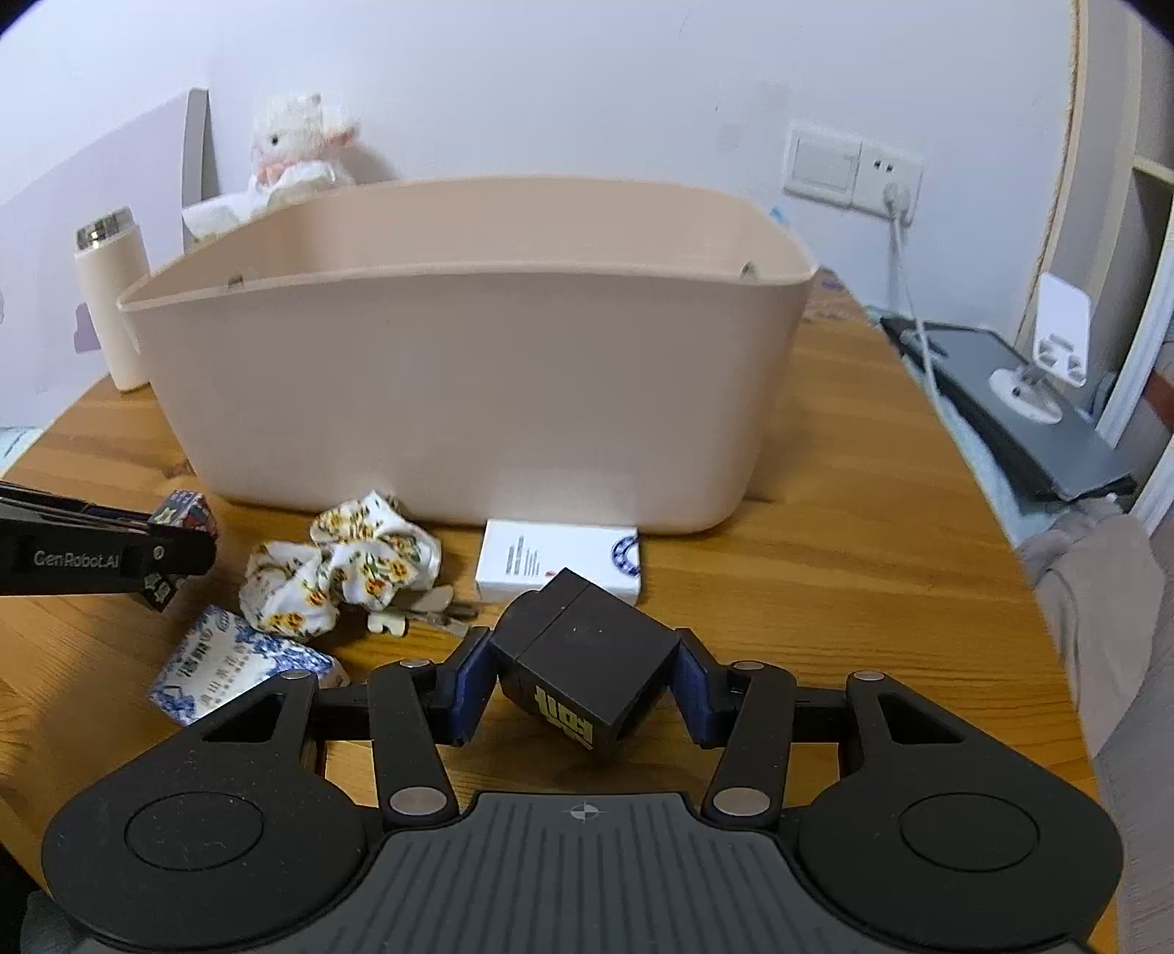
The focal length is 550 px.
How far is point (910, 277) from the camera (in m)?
0.568
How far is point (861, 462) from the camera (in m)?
0.280
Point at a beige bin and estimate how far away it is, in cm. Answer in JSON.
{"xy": [470, 349], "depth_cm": 16.0}
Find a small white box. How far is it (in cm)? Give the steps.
Pixel: (519, 555)
Edge pixels: (478, 561), (638, 562)
Span in the image = sqrt((638 - 478)^2 + (562 - 561)^2) = 160 px
Real span: about 6.0 cm
Distance = focal length * real span / span in the image = 550 * 6.0 / 160 = 20.6 cm
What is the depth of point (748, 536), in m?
0.235
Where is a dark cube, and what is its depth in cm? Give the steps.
Pixel: (585, 660)
Edge pixels: (505, 611), (652, 703)
Span in the image = sqrt((652 - 505)^2 + (703 - 611)^2) = 173 px
Real span: about 4.0 cm
Distance = focal length * real span / span in the image = 550 * 4.0 / 173 = 12.7 cm
